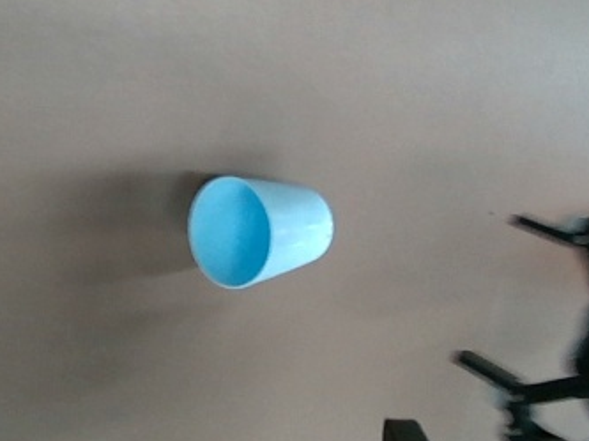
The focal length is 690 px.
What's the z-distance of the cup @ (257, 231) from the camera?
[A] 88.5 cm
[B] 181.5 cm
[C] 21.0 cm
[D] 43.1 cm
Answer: D
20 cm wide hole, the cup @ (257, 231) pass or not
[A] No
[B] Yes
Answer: B
